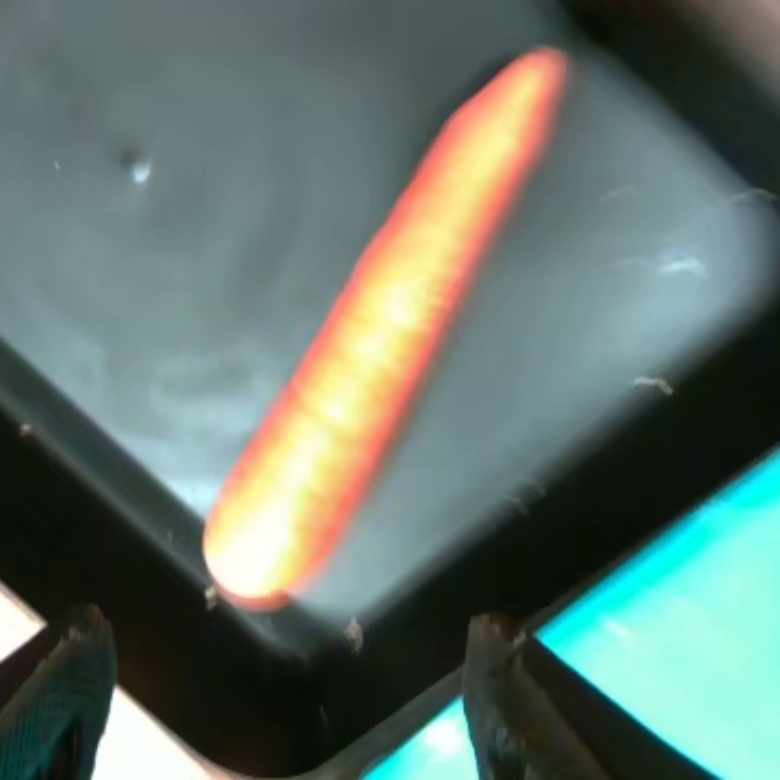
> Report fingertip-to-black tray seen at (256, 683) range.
Roughly 11.7 centimetres
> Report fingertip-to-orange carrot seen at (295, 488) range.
Roughly 7.7 centimetres
